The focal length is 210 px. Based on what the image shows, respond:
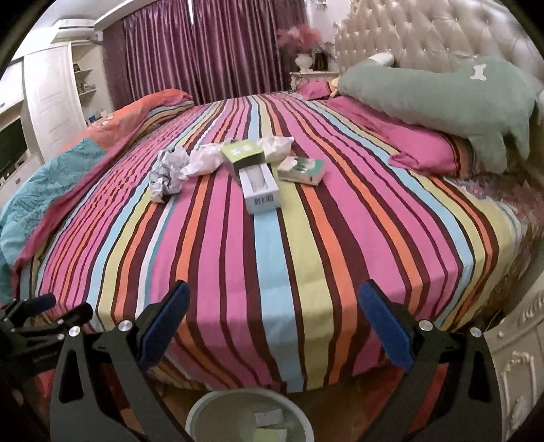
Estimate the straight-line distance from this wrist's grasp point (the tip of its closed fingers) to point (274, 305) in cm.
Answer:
7.5

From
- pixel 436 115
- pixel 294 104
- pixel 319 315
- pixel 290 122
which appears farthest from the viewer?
pixel 294 104

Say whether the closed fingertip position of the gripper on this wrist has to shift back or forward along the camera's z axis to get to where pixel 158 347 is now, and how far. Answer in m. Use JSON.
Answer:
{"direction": "back", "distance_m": 0.065}

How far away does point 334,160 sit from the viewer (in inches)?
14.71

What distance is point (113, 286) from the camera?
211 millimetres

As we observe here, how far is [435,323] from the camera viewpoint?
8.91 inches

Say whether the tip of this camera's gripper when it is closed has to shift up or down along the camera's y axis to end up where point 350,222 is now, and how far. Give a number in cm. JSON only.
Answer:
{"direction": "up", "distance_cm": 3.6}

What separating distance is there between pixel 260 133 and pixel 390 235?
0.452 meters

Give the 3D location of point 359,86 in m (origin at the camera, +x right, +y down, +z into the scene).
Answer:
(0.249, -0.409, 0.496)

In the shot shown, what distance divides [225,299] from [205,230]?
0.349 ft

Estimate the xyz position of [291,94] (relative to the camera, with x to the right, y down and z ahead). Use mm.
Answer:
(97, -848, 1193)

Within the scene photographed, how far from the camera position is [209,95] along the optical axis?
2.325m

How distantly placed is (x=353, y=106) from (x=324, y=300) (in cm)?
68.9

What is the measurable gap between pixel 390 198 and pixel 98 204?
625 mm

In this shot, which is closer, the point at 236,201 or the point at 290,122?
the point at 236,201

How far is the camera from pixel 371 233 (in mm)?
232

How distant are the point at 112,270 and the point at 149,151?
1.710 feet

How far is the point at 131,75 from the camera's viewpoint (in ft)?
6.087

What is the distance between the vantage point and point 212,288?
206 millimetres

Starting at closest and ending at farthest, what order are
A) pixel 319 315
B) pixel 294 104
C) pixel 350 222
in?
pixel 319 315 → pixel 350 222 → pixel 294 104

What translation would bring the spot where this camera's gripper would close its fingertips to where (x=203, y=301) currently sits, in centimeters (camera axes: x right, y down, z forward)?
(-7.7, 4.5, 6.7)

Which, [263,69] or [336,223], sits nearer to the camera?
[336,223]

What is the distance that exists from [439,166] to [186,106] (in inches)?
61.78

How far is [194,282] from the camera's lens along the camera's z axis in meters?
0.211

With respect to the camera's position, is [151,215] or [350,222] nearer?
[350,222]

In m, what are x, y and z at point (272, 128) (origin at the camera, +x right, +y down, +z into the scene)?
(-0.011, -0.278, 0.570)

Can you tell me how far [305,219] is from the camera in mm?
264
